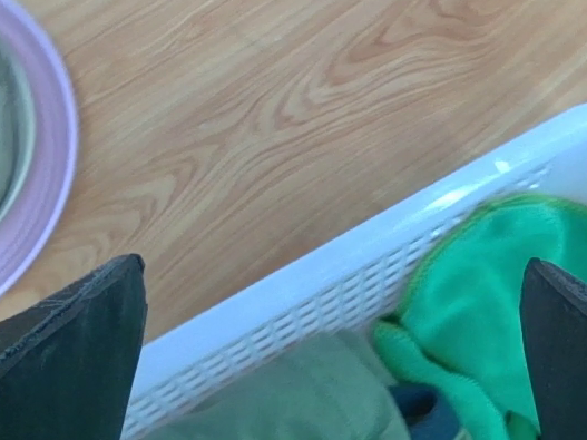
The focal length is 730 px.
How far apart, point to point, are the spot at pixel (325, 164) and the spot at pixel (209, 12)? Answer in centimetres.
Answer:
10.9 centimetres
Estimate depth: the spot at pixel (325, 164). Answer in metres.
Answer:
0.390 metres
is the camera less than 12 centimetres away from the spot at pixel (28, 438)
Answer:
Yep
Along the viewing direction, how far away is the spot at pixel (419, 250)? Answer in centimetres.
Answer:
30.5 centimetres
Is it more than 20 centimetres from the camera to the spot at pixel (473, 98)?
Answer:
Yep
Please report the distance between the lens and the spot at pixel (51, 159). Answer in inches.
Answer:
14.2 inches
